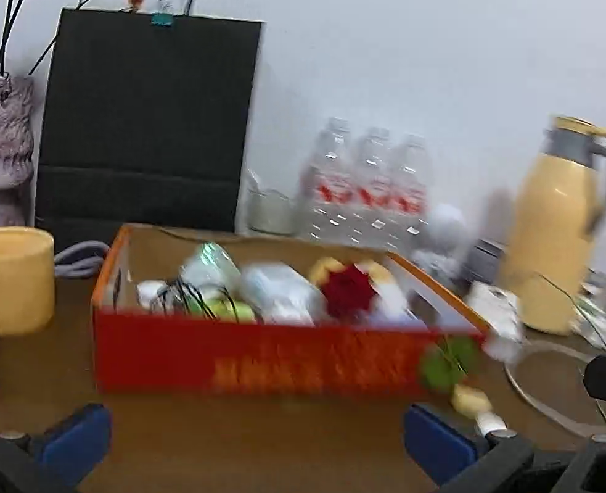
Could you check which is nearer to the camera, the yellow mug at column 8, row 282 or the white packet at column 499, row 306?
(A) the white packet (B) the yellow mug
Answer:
B
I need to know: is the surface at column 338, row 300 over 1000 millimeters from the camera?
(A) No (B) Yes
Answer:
A
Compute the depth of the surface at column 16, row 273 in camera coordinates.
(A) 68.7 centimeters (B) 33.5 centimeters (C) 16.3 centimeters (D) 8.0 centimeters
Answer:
B
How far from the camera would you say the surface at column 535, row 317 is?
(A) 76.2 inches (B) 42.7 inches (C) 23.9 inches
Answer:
C
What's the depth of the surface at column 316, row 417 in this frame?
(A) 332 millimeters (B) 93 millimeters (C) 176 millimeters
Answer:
A
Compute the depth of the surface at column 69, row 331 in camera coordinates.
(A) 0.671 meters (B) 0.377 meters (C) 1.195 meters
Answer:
B
